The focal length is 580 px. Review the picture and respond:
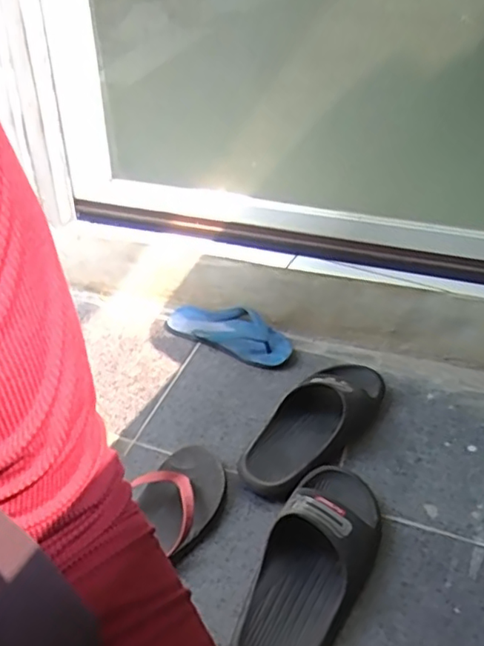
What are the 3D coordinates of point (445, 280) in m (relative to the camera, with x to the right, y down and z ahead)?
(0.326, -0.068, 0.941)

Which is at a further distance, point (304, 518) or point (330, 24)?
point (330, 24)

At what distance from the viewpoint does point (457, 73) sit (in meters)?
0.95

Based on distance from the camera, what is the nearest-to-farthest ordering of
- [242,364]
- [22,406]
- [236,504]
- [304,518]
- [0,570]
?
[0,570] → [22,406] → [304,518] → [236,504] → [242,364]

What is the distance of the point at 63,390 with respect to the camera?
262 mm

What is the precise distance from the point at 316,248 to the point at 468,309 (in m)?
0.26

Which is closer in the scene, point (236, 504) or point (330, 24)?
point (236, 504)

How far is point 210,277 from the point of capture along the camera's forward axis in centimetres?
103.5

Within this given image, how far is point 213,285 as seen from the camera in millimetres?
1039

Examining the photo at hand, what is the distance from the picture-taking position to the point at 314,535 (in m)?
0.65

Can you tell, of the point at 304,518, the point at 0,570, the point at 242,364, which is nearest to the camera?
the point at 0,570

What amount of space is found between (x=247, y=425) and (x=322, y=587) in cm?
27.9

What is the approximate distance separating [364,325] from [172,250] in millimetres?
363

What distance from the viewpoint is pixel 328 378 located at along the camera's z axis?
87.1 cm

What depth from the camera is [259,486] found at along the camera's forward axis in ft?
2.53

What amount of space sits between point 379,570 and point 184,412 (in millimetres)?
358

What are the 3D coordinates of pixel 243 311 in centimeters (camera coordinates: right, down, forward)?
(0.2, -2.0, 104.1)

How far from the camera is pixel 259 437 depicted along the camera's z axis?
833 mm

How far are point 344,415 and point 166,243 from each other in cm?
45.2

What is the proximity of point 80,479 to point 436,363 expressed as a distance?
0.80m

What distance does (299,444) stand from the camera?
32.10 inches

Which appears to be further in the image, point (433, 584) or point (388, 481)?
point (388, 481)

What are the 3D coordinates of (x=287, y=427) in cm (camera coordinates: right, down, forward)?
(6.5, 15.2, 84.4)
